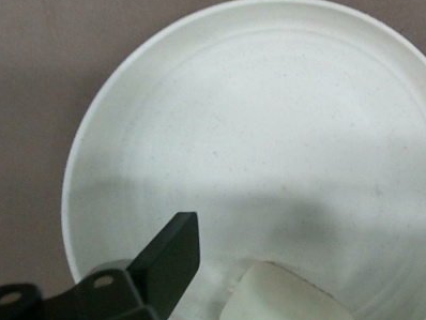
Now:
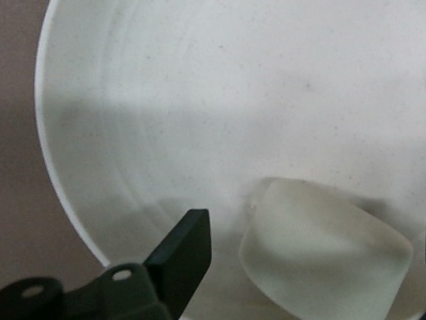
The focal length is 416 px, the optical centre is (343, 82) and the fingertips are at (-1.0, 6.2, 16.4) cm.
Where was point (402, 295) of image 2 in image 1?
out of view
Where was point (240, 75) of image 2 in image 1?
[229, 177]
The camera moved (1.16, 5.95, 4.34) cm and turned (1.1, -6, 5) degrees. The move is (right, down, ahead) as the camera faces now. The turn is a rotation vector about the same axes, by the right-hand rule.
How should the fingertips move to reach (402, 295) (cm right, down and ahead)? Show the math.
Match in image 1: out of view, so can't triangulate
Depth ≈ 16.1 cm
Right of the camera = (x - centre x) × depth / focal length = (402 - 343) × 16.1 / 416 = 2.3 cm
Down from the camera = (y - centre y) × depth / focal length = (295 - 82) × 16.1 / 416 = 8.2 cm
From the fingertips = (right, down, depth) - fingertips = (2.3, 8.2, 16.1) - (-1.0, 6.2, 16.4) = (3.3, 2.0, -0.3) cm
Would the fingertips close on that exact spot? no
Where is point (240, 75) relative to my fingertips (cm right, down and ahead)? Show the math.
Match in image 1: (229, 177)
Lens distortion: small
Without the rotation = (229, 177) rotated by (-1.1, 6, -5) degrees = (283, 191)
Disparity in y = 191 - 75 = 116 px
Pixels from centre = 191 - 82 = 109 px
Depth = (focal length × move down - pixels from centre × move ahead) / disparity = (416 × 5.95 - 109 × 4.34) / 116 = (2475.2 - 473.06) / 116 = 2002.14 / 116 = 17.3 cm
Right of the camera = (x - centre x) × depth / focal length = (240 - 343) × 17.3 / 416 = -4.3 cm
Down from the camera = (y - centre y) × depth / focal length = (75 - 82) × 17.3 / 416 = -0.3 cm
From the fingertips = (right, down, depth) - fingertips = (-4.3, -0.3, 17.3) - (-1.0, 6.2, 16.4) = (-3.3, -6.5, 0.9) cm
Would the fingertips close on that exact spot? no
